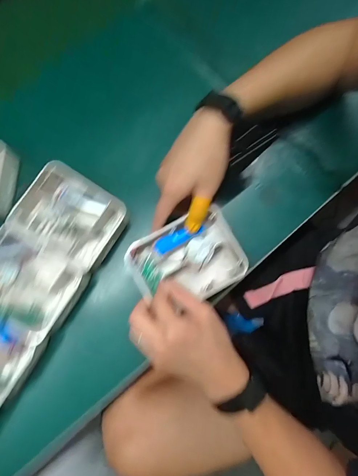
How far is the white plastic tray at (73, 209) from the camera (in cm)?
38.0
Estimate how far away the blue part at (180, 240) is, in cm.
35.9
